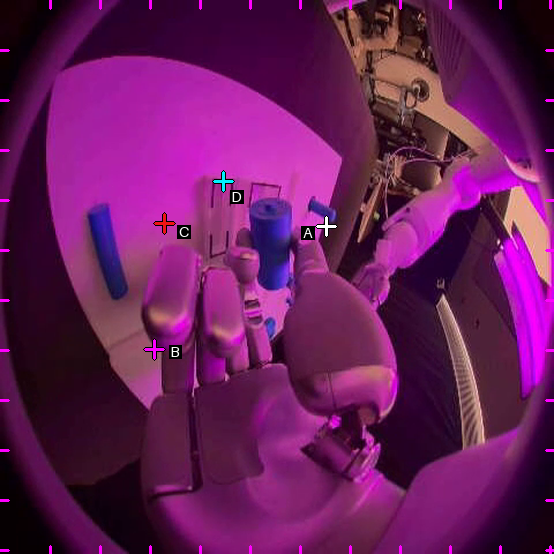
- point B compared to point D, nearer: Point D
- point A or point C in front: Point C
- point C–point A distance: 34.0 cm
